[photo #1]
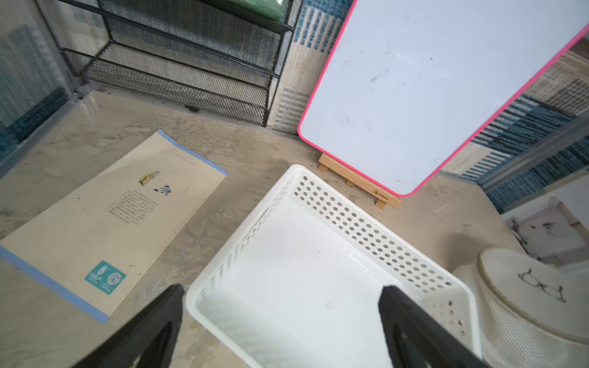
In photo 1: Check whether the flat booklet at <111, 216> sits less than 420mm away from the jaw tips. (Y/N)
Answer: Y
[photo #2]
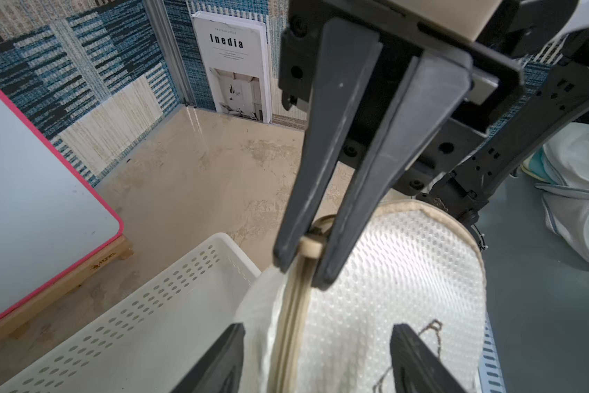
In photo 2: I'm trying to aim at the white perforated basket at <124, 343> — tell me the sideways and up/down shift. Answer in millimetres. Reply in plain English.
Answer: Just 279mm left and 229mm down.
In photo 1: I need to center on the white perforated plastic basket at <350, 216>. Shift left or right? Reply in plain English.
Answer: Looks like right.
